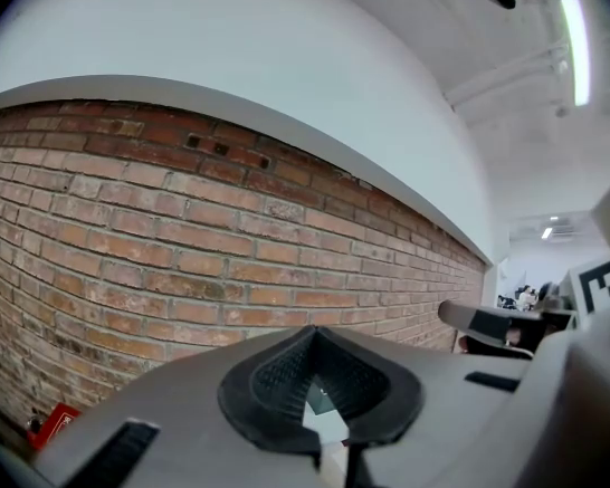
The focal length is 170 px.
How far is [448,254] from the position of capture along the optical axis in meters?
0.96

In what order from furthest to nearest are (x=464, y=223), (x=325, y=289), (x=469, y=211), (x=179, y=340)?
(x=469, y=211)
(x=464, y=223)
(x=325, y=289)
(x=179, y=340)

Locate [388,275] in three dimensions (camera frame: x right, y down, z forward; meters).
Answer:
(0.340, 0.129, 0.639)

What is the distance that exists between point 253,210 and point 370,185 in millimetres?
451

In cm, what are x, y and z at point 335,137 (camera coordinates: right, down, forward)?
(7.2, -26.0, 36.9)

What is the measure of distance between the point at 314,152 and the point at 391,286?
59.2 centimetres

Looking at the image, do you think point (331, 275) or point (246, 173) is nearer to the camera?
point (246, 173)

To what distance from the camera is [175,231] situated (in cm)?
34.1

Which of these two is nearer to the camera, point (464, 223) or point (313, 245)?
point (313, 245)

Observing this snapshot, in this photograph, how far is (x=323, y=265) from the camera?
507 mm

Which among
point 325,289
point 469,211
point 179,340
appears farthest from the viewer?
point 469,211

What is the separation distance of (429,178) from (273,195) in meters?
0.64

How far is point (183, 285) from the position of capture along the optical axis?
344mm

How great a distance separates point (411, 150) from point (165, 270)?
865mm

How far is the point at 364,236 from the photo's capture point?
587 mm

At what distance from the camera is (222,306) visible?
37.9 centimetres

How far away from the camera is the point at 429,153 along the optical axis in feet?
2.00

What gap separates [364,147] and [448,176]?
2.269 feet

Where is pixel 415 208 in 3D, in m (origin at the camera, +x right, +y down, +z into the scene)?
(0.481, -0.159, 0.649)

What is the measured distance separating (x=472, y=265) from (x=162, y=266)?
7.541 feet

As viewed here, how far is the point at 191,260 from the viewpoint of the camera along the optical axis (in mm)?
355

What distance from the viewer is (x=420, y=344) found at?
30.81 inches
